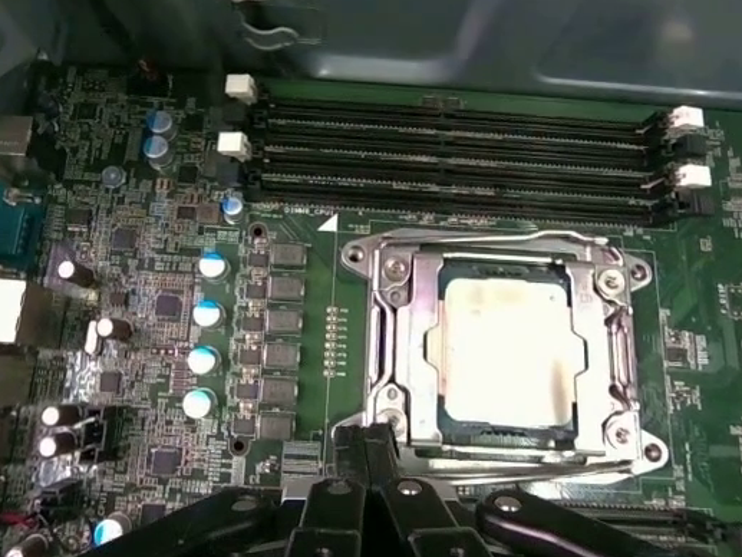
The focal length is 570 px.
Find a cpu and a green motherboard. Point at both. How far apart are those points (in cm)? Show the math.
Cpu: pixel (505, 358), depth ≈ 17.3 cm
Green motherboard: pixel (145, 305), depth ≈ 18.1 cm
Difference across the image ≈ 11.3 cm
Depth difference = 18.1 - 17.3 = 0.8 cm
Total distance = sqrt(difference across the image^2 + depth difference^2) = sqrt(11.3^2 + 0.8^2) = 11.3 cm
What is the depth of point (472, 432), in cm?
17.1
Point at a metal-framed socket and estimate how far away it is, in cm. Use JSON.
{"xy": [393, 349], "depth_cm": 17.5}
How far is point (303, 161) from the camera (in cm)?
19.2
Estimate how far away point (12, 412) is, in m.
0.169
